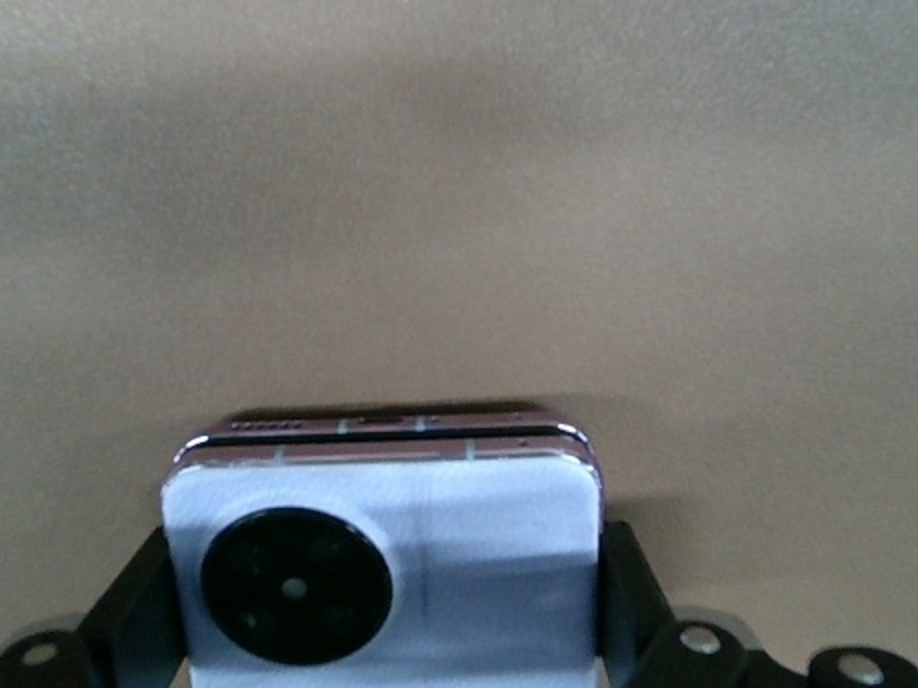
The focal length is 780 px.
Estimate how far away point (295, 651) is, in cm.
13.2
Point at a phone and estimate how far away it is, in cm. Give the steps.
Pixel: (381, 579)
Edges: (177, 571), (597, 571)
Apparent size = 597 - 177 = 420 px
True size: about 7.1 cm
Distance = focal length * true size / apparent size = 780 * 7.1 / 420 = 13.2 cm
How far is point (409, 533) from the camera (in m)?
0.129
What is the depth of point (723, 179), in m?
0.132
